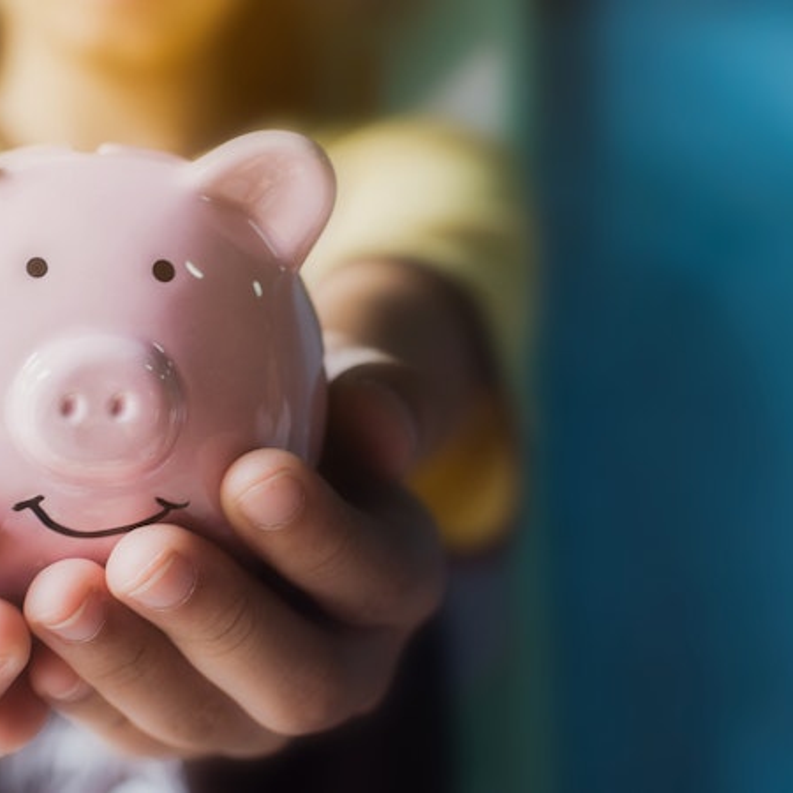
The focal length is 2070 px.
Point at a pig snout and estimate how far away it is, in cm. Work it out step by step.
Location: (96, 406)
Opposite edges: (6, 409), (184, 402)
Size in the image = sqrt((184 - 6)^2 + (409 - 402)^2) = 178 px
True size ≈ 3.6 cm
Depth = focal length * true size / size in the image = 2070 * 3.6 / 178 = 41.9 cm
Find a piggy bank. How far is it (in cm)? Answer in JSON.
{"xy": [87, 330], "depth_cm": 42.4}
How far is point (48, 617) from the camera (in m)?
0.44
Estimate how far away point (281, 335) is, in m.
0.45
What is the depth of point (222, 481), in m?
0.44
